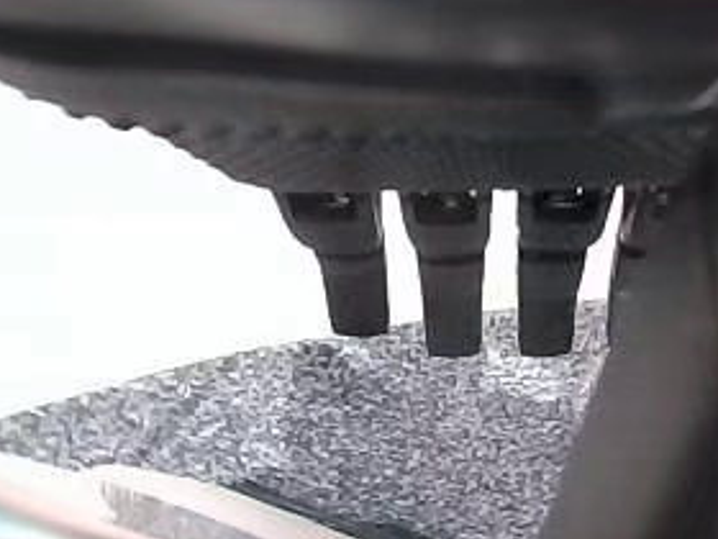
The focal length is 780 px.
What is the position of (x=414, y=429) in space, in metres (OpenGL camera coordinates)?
(0.037, -0.106, -0.504)

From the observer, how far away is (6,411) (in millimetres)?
492

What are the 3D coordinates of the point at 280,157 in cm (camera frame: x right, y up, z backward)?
(-0.7, 1.0, -7.9)

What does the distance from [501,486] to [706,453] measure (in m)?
0.464

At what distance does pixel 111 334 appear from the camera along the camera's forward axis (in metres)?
0.502

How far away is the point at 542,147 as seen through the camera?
0.233 ft

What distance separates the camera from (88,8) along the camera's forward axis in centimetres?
5.8

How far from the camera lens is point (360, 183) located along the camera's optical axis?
3.33 inches

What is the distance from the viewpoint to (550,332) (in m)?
0.149

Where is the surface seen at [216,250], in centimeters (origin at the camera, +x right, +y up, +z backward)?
(-8.5, 0.9, -50.8)

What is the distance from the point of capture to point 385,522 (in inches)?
19.43

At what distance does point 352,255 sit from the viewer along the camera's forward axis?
152 mm

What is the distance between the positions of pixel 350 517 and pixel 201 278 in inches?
7.00

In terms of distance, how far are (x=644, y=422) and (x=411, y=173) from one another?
3.4cm

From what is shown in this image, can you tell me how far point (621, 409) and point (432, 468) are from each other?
45.3 centimetres

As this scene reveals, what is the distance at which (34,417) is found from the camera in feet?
1.672

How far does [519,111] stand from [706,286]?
19mm
